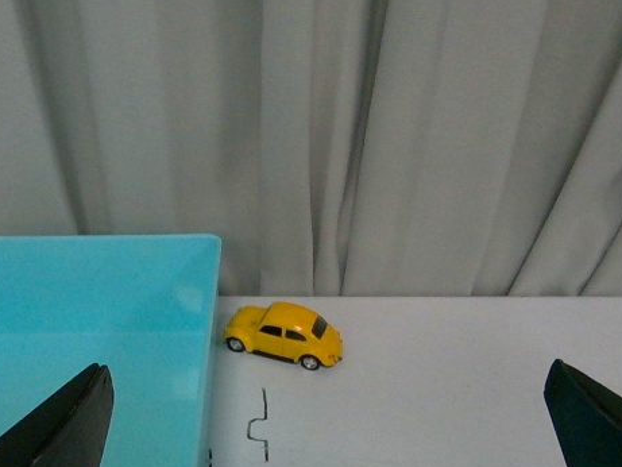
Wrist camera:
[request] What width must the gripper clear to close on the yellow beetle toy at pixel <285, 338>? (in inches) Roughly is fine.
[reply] 2 inches
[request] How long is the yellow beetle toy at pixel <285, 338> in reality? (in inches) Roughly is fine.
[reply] 4 inches
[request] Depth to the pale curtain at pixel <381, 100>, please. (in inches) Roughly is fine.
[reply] 17 inches
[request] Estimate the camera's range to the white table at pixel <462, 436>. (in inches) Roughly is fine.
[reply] 16 inches
